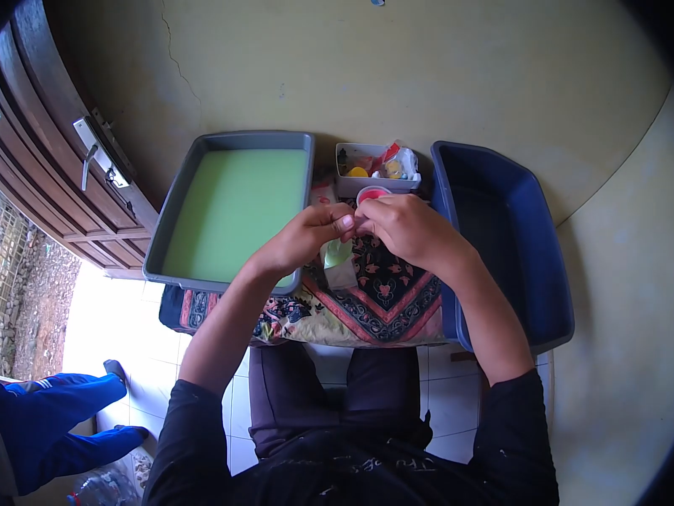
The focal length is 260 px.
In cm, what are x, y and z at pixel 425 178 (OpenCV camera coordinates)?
(24.1, -20.1, 65.1)

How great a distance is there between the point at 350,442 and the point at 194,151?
2.269 ft

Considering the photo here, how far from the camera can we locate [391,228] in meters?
0.256

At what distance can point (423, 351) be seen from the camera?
3.741 feet

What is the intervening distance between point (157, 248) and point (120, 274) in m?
1.062

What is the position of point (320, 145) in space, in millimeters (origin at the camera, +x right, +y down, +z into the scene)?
(-38, -273, 616)

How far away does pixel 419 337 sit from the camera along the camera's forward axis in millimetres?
506

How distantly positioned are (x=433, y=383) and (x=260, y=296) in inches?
44.18

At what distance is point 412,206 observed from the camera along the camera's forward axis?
9.90 inches

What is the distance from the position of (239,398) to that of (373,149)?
108.7cm

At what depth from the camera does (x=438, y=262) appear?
25.8 centimetres

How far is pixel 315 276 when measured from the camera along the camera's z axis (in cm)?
53.1

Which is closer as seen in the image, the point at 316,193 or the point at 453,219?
the point at 453,219

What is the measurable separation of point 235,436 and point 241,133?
3.791 feet

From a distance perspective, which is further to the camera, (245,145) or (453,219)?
(245,145)

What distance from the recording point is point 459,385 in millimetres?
1130

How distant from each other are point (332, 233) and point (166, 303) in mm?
432

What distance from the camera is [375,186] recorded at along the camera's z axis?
0.544 m

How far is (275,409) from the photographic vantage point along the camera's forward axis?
49.9 cm

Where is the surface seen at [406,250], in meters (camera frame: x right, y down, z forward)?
(0.072, -0.002, 0.262)
